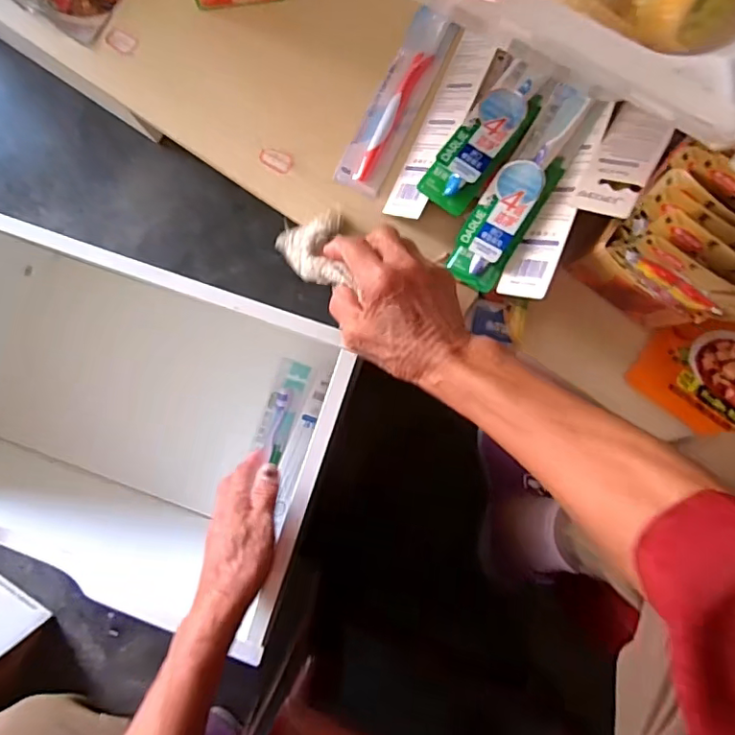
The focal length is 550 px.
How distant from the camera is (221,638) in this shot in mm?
401

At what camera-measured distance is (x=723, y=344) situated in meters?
0.450

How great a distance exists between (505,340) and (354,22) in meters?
0.304

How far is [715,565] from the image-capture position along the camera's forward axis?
0.246m

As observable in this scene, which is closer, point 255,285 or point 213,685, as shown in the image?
point 213,685

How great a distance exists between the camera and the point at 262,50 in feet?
1.493

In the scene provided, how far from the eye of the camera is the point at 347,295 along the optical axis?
0.388 meters

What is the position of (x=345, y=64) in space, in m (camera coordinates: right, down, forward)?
(-0.019, -0.267, 0.448)

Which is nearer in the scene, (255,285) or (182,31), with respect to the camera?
(182,31)

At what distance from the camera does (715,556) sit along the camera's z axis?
9.70 inches

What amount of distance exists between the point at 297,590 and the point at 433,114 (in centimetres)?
62.1

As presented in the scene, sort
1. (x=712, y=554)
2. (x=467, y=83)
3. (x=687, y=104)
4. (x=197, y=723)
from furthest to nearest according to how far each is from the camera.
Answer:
(x=467, y=83) → (x=197, y=723) → (x=712, y=554) → (x=687, y=104)

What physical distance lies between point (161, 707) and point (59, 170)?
0.728 m

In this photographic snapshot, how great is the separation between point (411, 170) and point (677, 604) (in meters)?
0.338

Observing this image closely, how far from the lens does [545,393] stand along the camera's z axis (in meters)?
0.328

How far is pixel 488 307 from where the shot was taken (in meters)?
0.449

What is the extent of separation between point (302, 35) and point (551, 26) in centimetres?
34.9

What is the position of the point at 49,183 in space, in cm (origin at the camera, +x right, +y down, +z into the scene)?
(-47.8, -27.8, 76.6)

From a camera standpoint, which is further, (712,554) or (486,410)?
(486,410)

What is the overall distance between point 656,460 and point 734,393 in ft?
0.725

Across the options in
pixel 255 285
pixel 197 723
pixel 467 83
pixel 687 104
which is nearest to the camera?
pixel 687 104

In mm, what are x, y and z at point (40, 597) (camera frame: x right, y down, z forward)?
(-444, 302, 766)

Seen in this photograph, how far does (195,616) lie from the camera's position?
40.4cm
